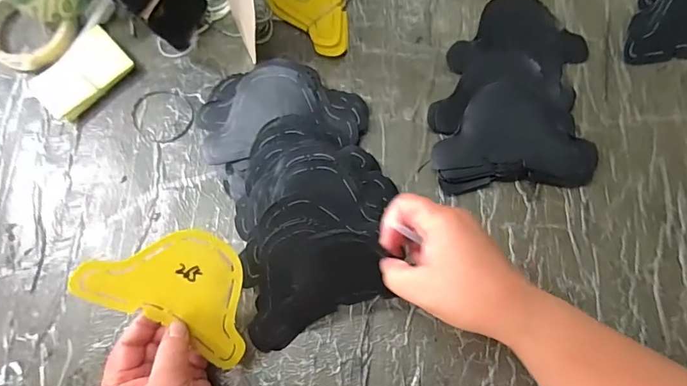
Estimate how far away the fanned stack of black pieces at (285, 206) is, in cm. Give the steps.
Edges: (269, 60), (331, 314)
Physical span ~ 24.1 cm
Span in the image = sqrt((331 - 269)**2 + (314 - 60)**2) = 261 px
Focal length ~ 410 px
Distance from the camera = focal length * physical span / span in the image = 410 * 24.1 / 261 = 37.9 cm
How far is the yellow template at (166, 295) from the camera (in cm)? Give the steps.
Edges: (73, 271), (244, 356)
Physical span ~ 15.1 cm
Span in the image = sqrt((244 - 73)**2 + (356 - 271)**2) = 191 px
Distance from the camera = focal length * physical span / span in the image = 410 * 15.1 / 191 = 32.4 cm
